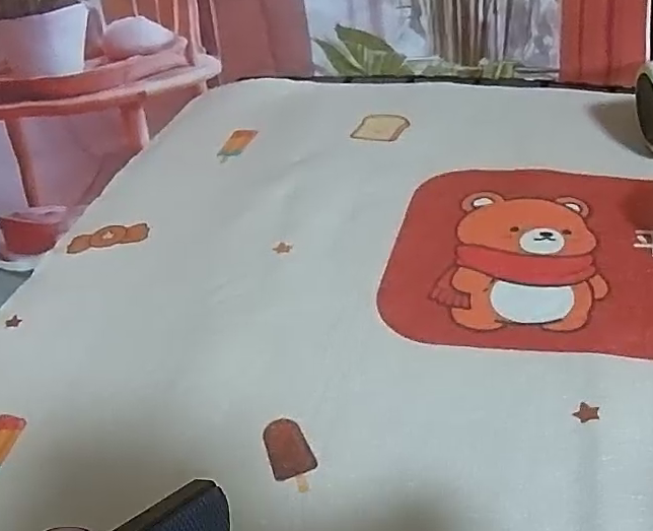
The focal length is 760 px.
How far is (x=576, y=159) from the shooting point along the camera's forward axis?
51.4 cm

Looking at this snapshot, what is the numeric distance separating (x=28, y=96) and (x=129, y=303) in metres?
0.566

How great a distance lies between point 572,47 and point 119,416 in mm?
643

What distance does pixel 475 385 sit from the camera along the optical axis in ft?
1.180

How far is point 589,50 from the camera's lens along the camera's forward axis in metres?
0.786

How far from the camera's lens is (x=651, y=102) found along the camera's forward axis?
488mm

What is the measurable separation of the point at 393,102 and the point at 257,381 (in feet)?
1.053

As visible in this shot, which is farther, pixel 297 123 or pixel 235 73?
pixel 235 73

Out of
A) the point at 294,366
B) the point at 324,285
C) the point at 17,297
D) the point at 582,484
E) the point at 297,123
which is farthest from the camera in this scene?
the point at 297,123

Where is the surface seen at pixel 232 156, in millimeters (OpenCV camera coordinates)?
(-74, -84, 586)

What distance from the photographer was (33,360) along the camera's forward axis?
0.421 meters

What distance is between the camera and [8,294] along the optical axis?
3.653 ft

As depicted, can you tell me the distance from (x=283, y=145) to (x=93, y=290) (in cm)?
19.7

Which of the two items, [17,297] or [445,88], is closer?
[17,297]

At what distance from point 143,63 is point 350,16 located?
24.9cm

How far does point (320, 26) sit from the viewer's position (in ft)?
2.703

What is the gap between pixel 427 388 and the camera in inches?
14.29

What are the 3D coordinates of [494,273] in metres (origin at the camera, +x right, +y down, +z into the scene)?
(0.095, 0.004, 0.425)

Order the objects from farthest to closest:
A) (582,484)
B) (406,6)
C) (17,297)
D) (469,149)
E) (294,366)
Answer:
(406,6) > (469,149) > (17,297) > (294,366) > (582,484)

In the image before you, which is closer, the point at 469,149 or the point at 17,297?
the point at 17,297

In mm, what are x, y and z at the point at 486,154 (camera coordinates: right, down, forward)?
(114, -81, 536)

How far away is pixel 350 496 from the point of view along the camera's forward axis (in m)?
0.319

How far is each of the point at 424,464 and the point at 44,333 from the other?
250 mm
